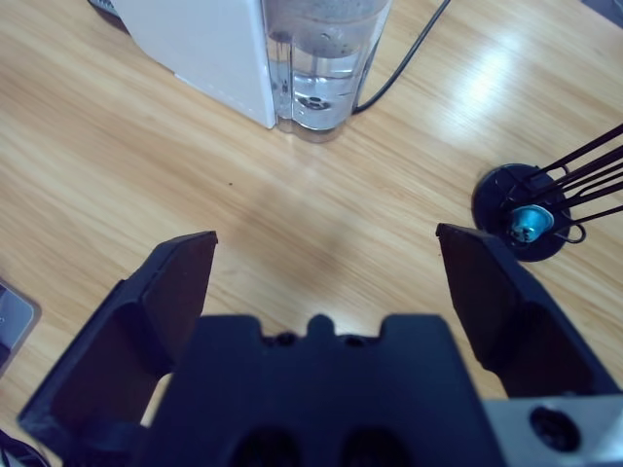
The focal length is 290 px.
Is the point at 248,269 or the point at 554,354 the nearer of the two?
the point at 554,354

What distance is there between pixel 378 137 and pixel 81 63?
34.1 cm

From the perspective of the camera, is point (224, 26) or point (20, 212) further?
point (20, 212)

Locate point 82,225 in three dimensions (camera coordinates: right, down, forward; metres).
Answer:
(-0.233, -0.022, 0.282)

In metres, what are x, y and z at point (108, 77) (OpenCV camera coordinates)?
(-0.232, -0.187, 0.312)

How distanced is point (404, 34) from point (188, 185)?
1.027ft

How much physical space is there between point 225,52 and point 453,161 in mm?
251

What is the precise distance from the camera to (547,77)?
35.5 cm

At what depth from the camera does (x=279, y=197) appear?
11.88 inches

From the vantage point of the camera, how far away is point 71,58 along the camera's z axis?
313 millimetres

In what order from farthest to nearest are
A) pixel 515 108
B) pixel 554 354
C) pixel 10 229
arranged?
1. pixel 515 108
2. pixel 10 229
3. pixel 554 354

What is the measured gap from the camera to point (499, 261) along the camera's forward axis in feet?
0.267

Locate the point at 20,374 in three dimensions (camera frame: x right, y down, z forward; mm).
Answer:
(-274, 116, 254)

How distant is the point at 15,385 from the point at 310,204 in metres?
0.323

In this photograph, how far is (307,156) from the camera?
313 mm

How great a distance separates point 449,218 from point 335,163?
0.136 metres

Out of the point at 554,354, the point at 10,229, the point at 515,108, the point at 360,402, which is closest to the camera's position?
the point at 360,402

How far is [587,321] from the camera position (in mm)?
301

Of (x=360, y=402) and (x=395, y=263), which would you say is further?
(x=395, y=263)

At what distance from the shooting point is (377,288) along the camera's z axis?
0.292 m

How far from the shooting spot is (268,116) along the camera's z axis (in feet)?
0.950

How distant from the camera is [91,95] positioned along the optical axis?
0.307 m

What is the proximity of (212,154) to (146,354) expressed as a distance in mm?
269
